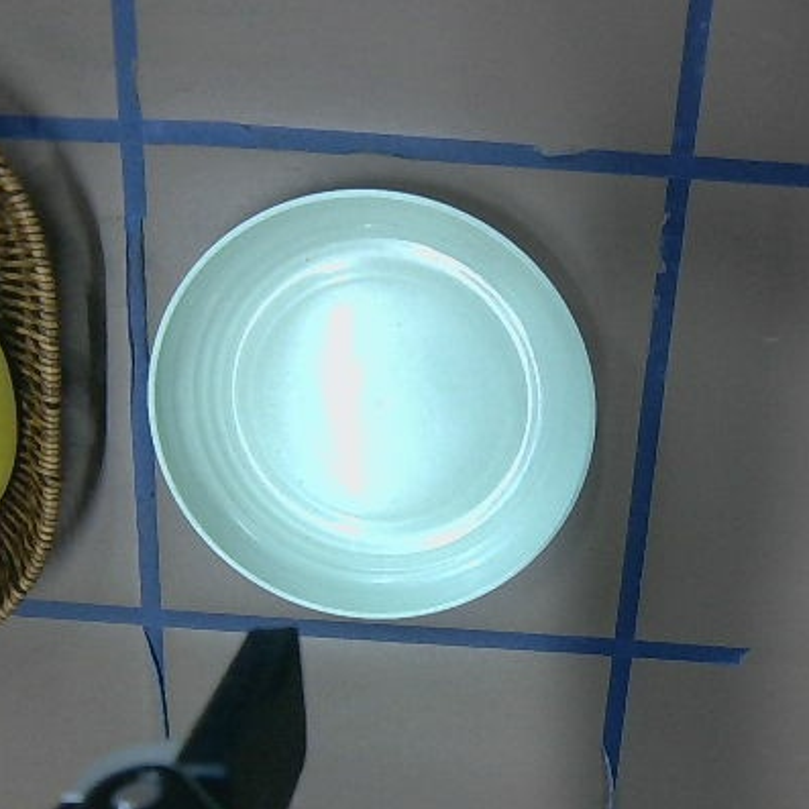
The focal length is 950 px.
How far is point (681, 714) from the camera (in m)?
0.492
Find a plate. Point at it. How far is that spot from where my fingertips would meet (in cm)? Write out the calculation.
Where the fingertips would meet: pixel (585, 648), depth ≈ 15.9 cm
Plate: pixel (371, 400), depth ≈ 43.7 cm
Ahead = object depth − fingertip depth = 43.7 − 15.9 = 27.8 cm
Right of the fingertips ≈ -7.8 cm
Down from the fingertips ≈ -4.6 cm
Total distance = √(ahead² + right² + down²) = √(27.8² + (-7.8)² + (-4.6)²) = 29.2 cm
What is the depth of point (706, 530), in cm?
46.1
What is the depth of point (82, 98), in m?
0.405
